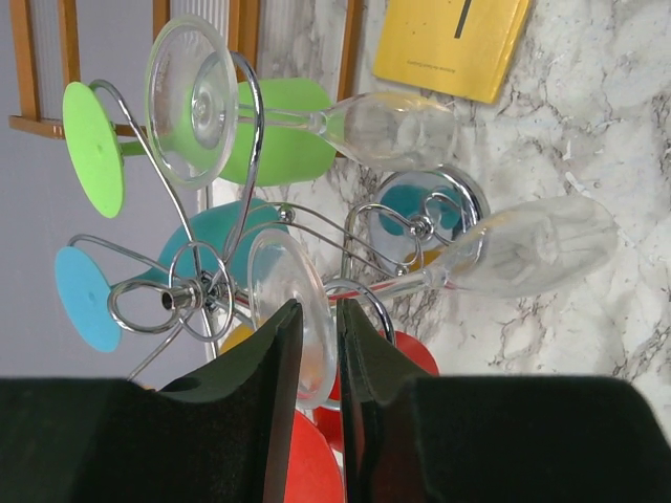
Measure how far the yellow book is from the gripper's fingertips.
Answer:
Approximately 38.1 cm.
